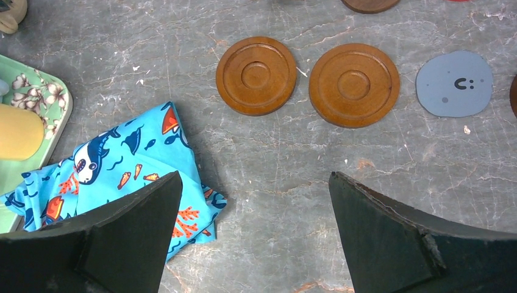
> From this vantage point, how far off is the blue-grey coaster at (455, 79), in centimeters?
31.7 centimeters.
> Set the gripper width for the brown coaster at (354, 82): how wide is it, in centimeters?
10.8 centimeters.
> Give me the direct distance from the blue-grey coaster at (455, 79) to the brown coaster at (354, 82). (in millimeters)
118 millimeters.
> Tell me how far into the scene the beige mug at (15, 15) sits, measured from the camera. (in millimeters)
419 millimeters.
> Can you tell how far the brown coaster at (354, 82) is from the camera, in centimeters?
33.2 centimeters.
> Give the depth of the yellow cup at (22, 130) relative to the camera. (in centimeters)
37.4 centimeters.
